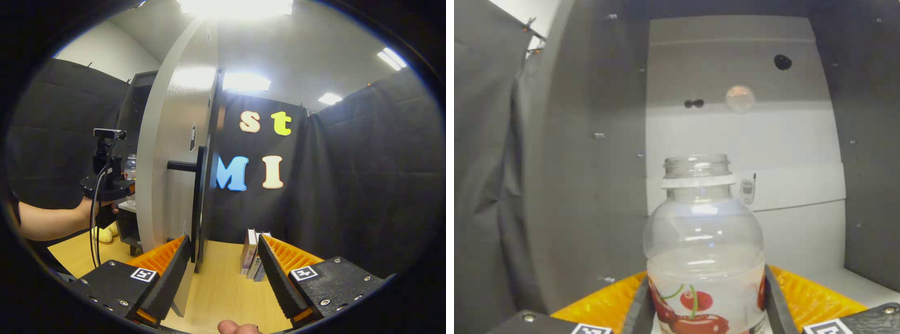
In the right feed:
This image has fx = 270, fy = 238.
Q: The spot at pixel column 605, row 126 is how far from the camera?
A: Seen from the camera, the spot at pixel column 605, row 126 lies at a depth of 27.8 cm.
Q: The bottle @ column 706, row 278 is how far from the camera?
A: Seen from the camera, the bottle @ column 706, row 278 lies at a depth of 10.5 cm.
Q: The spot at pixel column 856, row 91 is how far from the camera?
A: Seen from the camera, the spot at pixel column 856, row 91 lies at a depth of 35.3 cm.
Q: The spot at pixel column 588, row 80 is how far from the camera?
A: Seen from the camera, the spot at pixel column 588, row 80 lies at a depth of 23.0 cm.
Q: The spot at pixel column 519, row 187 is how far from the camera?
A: Seen from the camera, the spot at pixel column 519, row 187 lies at a depth of 85.1 cm.
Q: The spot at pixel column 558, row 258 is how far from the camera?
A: Seen from the camera, the spot at pixel column 558, row 258 lies at a depth of 16.7 cm.
